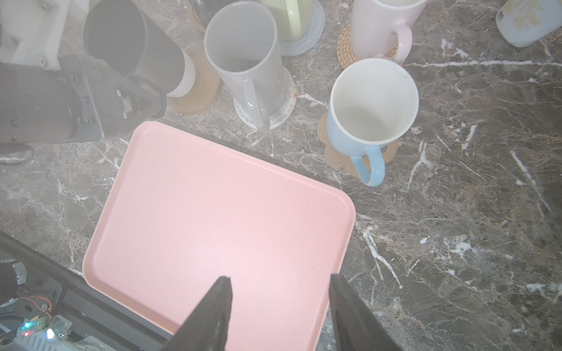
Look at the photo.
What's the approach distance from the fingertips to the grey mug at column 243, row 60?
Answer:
26.3 centimeters ahead.
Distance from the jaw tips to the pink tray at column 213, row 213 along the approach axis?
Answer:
That'd be 19.1 centimeters.
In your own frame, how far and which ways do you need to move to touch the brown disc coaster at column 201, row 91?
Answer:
13.6 centimeters left, 5.6 centimeters up and 29.3 centimeters forward.
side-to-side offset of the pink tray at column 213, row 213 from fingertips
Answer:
From here, 10.8 centimeters left.
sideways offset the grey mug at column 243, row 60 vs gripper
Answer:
Roughly 5.7 centimeters left.
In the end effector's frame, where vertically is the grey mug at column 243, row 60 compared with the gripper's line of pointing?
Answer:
Roughly 9.8 centimeters up.
